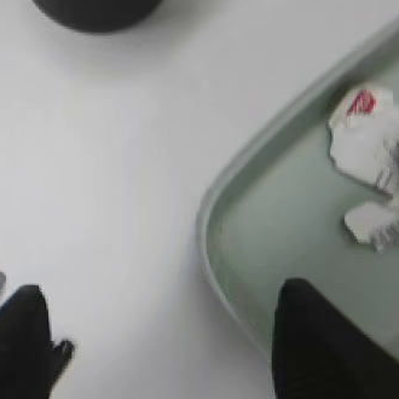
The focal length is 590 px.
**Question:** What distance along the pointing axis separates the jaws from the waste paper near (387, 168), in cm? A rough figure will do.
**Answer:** 18 cm.

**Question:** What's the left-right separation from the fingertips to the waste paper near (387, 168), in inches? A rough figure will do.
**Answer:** 5 in to the right.

